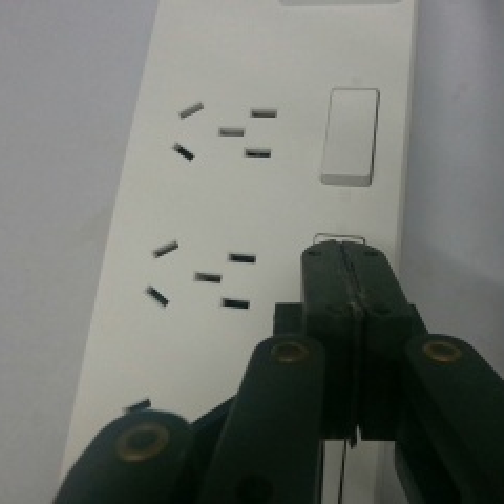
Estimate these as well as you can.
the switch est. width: 13 millimeters
